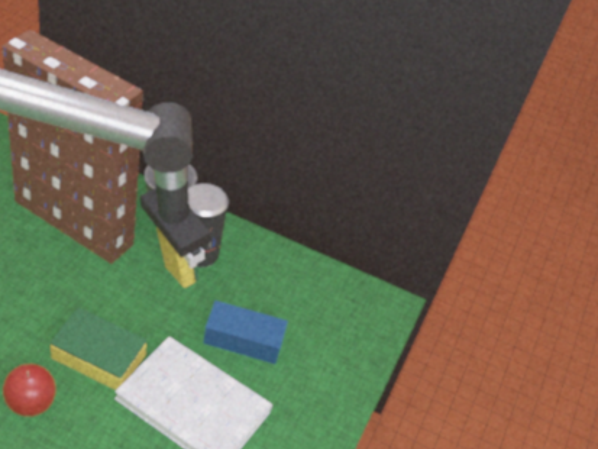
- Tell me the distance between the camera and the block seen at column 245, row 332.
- 1.223 m
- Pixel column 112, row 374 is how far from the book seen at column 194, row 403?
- 0.116 m
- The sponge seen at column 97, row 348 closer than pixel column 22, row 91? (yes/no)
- No
